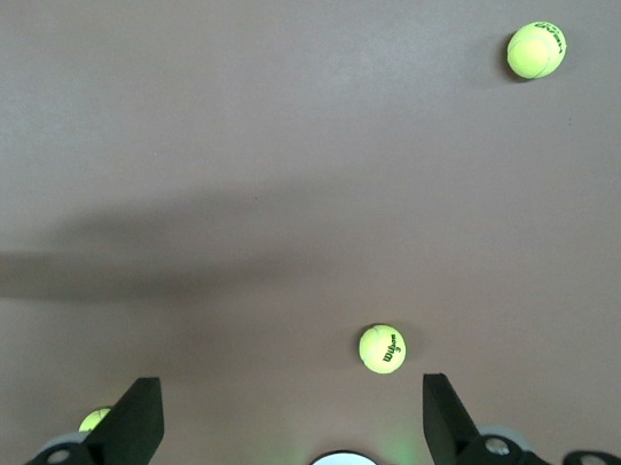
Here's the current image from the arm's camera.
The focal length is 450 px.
- How far does pixel [13, 154] lie from the point of view of this shot?
- 63.4 cm
- How far does pixel [602, 261] lie from the point of view of this shot?
- 63.9 cm
- How far does pixel [181, 265] lie from the point of view of this shot?
- 66.8 cm
- How far does pixel [1, 307] lie from the point of view of this shot?
- 69.8 cm
- How far does pixel [543, 99] lie from the point of view of this shot?
- 58.4 cm
- How far does pixel [96, 25] lie from the point of view of this shot?
- 58.5 cm
- How much distance separates the camera from pixel [379, 71]?
- 58.4 cm
- how far apart pixel [1, 307] and pixel [13, 154]
- 24.4 cm
